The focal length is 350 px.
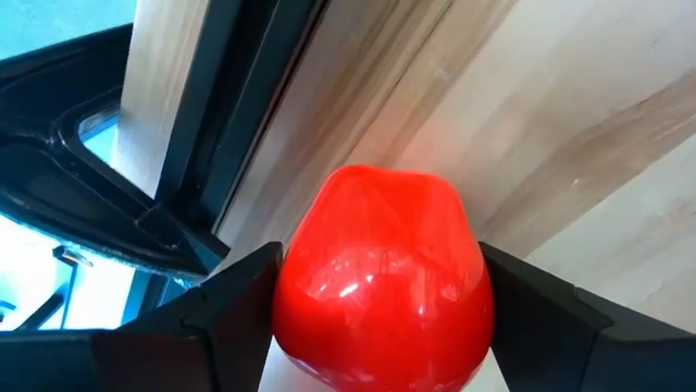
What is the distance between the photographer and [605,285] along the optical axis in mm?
122

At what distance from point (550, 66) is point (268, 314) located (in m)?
0.094

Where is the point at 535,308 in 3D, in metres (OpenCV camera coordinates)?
(0.039, 0.023, 0.074)

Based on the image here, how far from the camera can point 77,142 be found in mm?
100

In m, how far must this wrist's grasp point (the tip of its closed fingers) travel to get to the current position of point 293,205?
0.038

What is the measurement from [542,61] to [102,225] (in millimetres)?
125

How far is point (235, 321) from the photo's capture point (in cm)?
7.0

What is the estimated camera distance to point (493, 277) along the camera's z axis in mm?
90

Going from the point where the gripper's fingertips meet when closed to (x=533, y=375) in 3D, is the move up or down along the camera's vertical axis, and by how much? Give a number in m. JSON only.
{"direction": "down", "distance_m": 0.019}

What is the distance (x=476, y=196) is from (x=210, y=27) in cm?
8.6

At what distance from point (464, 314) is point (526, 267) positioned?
0.023 meters

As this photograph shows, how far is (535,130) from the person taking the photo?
0.314ft

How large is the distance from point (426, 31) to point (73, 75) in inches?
4.39

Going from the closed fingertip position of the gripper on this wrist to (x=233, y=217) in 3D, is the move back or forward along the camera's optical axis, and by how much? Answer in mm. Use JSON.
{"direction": "forward", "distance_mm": 23}

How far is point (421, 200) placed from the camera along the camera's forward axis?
8.2cm

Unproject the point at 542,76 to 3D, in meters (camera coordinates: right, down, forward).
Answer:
(0.048, -0.031, 0.088)

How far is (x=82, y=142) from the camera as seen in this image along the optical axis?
3.98 inches

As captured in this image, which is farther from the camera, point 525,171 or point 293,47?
point 525,171

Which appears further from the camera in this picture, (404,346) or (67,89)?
(67,89)

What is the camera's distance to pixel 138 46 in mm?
102

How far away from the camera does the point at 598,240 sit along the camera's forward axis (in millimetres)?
112

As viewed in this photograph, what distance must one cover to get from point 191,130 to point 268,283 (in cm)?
4.5

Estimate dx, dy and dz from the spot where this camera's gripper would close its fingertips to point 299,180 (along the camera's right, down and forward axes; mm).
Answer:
(-27, -26, 9)

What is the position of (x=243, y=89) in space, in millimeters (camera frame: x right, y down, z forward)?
(-26, -27, 85)

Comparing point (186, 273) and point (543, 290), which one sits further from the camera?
point (186, 273)
